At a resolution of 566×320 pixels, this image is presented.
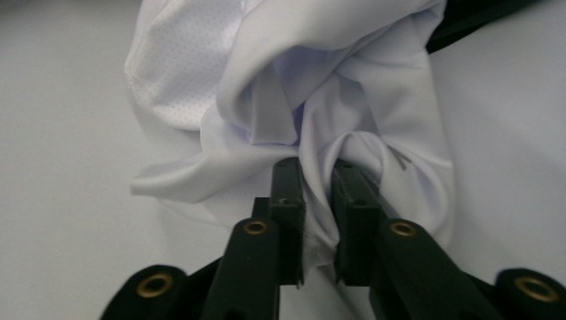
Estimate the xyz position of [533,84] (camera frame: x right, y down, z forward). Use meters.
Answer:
(0.109, -0.033, 0.125)

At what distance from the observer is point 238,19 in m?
0.102

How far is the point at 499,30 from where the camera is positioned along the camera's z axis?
5.53 inches

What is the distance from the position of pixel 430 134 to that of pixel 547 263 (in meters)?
0.060

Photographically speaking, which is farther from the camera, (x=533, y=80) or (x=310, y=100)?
(x=533, y=80)

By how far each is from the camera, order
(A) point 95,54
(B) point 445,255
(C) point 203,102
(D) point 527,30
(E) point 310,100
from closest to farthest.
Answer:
(B) point 445,255
(E) point 310,100
(C) point 203,102
(D) point 527,30
(A) point 95,54

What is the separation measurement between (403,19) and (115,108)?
0.146 m

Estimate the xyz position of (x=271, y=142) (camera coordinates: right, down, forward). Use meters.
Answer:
(-0.003, -0.005, 0.089)

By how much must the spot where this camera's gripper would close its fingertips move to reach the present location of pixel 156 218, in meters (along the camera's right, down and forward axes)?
(-0.063, 0.019, 0.013)

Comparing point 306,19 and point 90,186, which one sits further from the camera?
point 90,186

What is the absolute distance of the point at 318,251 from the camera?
0.085m

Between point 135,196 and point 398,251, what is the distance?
0.378ft

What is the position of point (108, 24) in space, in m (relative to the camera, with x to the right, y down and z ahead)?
(-0.115, -0.089, 0.190)

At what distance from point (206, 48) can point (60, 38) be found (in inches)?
5.77

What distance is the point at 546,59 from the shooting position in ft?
0.426

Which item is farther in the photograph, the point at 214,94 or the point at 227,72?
the point at 214,94

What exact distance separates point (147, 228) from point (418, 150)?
0.364 feet

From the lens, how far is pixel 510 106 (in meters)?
0.123

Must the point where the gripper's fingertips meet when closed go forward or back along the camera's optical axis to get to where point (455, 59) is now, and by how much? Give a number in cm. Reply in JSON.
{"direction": "forward", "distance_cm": 2.4}

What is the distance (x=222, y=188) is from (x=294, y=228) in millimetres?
32

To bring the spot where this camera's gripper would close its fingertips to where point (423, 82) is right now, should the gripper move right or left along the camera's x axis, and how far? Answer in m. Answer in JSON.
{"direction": "right", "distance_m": 0.035}

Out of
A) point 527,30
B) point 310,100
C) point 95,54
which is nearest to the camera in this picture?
point 310,100

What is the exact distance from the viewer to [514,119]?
12.0cm

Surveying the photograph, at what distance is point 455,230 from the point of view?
0.327 ft

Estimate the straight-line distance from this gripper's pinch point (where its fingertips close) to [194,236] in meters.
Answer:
0.052

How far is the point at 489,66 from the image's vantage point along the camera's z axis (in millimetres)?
133

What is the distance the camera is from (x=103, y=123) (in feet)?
0.504
